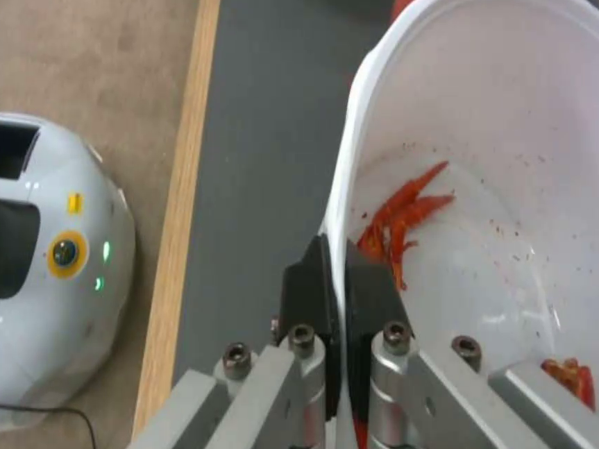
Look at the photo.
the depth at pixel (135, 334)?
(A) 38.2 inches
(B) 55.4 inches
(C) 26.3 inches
(A) 38.2 inches
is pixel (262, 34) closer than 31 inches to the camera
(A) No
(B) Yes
(B) Yes
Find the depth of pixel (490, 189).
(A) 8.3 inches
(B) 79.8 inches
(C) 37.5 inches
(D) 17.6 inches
(A) 8.3 inches
